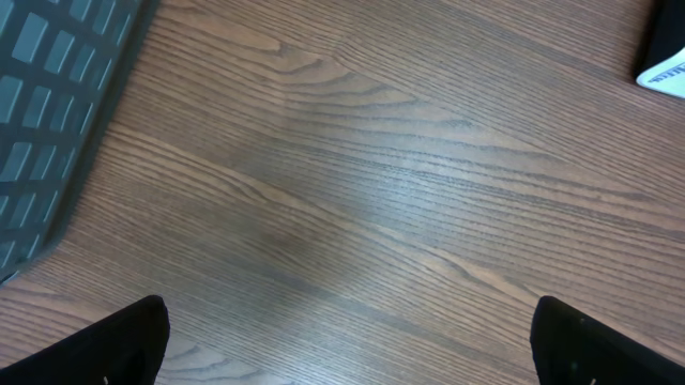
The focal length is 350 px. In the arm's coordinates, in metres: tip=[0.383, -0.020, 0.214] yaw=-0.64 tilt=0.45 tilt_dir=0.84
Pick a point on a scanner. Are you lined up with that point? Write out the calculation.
Scanner: at (663, 65)
Where the gripper would land: (330, 229)
Error right in the picture ≈ 0.272 m
Error up in the picture ≈ 0.142 m
Picture right, in the arm's axes = (cos(yaw), sin(yaw)) = (cos(-0.64), sin(-0.64)) = (0.802, -0.597)
Picture up, in the arm's axes = (-sin(yaw), cos(yaw)) = (0.597, 0.802)
Move = error right · picture right + error up · picture up = 0.272 · (0.802, -0.597) + 0.142 · (0.597, 0.802) = (0.303, -0.049) m
Goal = tip + move = (0.383, -0.020) + (0.303, -0.049) = (0.686, -0.069) m
Length of the move = √(0.303² + (-0.049)²) = 0.307 m
Lined up (within 0.02 m)? 0.307 ≥ 0.02, so no
